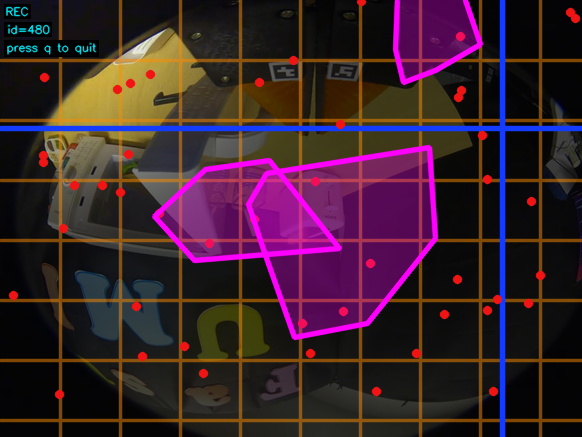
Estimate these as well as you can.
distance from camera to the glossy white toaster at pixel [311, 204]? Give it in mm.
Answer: Somewhere near 465 millimeters.
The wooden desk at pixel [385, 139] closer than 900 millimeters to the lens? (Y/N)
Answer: Y
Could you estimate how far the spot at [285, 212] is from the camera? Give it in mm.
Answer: Roughly 564 millimeters.
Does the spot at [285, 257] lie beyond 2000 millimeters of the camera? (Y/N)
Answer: N
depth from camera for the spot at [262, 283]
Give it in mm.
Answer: 749 millimeters, roughly.
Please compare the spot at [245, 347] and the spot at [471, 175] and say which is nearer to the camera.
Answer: Looks like the spot at [471, 175].
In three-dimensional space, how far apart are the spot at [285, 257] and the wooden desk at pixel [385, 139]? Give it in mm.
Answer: Somewhere around 651 millimeters.
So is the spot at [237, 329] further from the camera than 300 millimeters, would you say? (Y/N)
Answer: Y
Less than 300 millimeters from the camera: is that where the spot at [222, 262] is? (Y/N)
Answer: N
